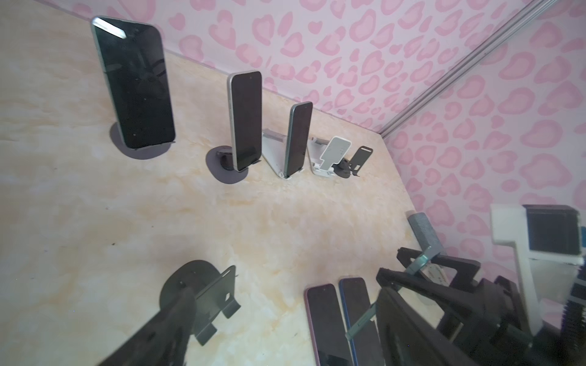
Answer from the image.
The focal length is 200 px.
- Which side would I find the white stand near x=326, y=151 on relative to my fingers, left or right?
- right
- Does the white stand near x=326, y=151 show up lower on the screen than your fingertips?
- no
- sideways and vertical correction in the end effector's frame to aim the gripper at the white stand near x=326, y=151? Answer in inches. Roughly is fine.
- right by 4 inches and down by 3 inches
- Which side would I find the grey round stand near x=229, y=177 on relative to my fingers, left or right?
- left
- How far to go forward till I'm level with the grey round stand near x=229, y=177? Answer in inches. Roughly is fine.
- 12 inches
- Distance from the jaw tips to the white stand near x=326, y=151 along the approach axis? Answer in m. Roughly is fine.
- 0.42 metres
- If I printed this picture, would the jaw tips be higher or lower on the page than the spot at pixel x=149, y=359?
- higher
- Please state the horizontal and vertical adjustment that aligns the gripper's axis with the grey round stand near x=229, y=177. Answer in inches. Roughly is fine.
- left by 4 inches and down by 3 inches
